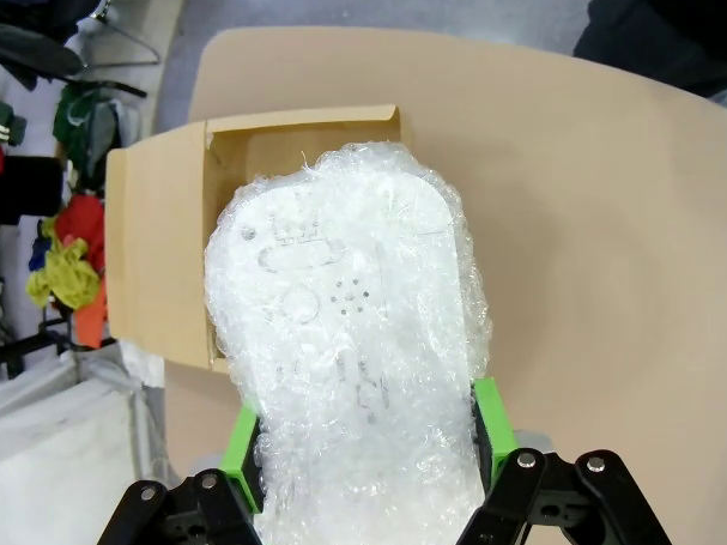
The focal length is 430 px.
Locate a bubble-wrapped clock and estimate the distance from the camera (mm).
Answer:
(350, 371), 121 mm

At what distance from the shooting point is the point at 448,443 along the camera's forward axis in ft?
0.41

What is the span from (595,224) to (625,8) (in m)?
0.42

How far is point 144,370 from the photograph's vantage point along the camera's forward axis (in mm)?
1572

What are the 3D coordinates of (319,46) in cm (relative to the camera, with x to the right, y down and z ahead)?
(-4.9, -25.0, 43.5)

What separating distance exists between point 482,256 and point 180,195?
306mm

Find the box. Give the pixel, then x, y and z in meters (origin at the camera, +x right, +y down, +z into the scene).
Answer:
[158, 264], at (-0.217, -0.010, 0.427)

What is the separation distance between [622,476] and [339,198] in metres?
0.10

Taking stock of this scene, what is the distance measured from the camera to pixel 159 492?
8.8cm

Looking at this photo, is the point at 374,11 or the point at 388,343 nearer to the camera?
the point at 388,343

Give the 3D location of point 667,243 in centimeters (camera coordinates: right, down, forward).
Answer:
(31.7, -3.2, 37.7)

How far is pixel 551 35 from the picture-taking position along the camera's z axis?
1.17 metres

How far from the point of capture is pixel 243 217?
0.12 m

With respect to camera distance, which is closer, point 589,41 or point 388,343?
point 388,343

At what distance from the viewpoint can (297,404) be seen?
12.2 cm

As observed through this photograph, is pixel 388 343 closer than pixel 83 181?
Yes

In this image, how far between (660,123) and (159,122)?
1613 millimetres

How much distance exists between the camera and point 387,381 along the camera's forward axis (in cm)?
12.2

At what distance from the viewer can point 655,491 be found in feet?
1.31
